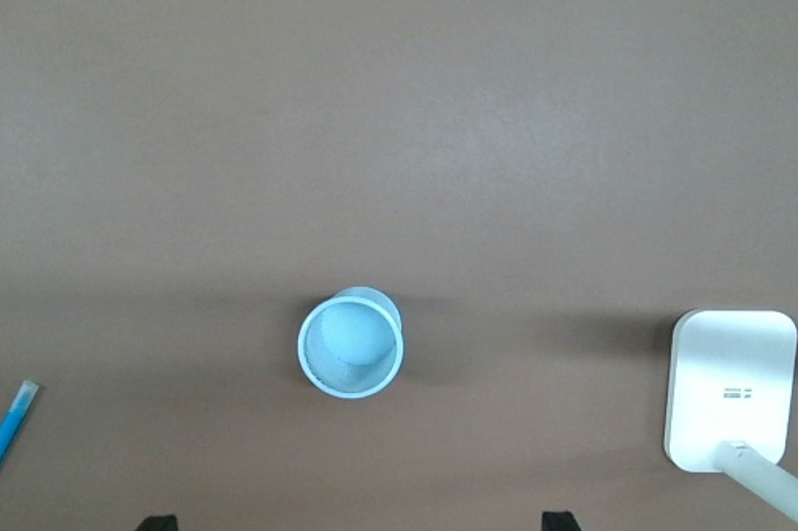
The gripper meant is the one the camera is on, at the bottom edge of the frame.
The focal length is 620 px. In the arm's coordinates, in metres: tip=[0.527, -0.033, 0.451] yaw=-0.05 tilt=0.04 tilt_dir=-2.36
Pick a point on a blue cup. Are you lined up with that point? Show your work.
Blue cup: at (351, 336)
Spot straight below the gripper: (398, 294)
Error right in the picture ~ -0.047 m
Error up in the picture ~ -0.040 m
Picture right, in the arm's axes = (cos(yaw), sin(yaw)) = (cos(-0.05), sin(-0.05)) = (0.999, -0.050)
Picture up, in the arm's axes = (-sin(yaw), cos(yaw)) = (0.050, 0.999)
Move = error right * picture right + error up * picture up = -0.047 * (0.999, -0.050) + (-0.040) * (0.050, 0.999) = (-0.049, -0.038) m
Goal = tip + move = (0.527, -0.033) + (-0.049, -0.038) = (0.478, -0.071) m
Length of the move = sqrt((-0.049)**2 + (-0.038)**2) = 0.062 m
Lined up (within 0.02 m)? 0.062 >= 0.02, so no
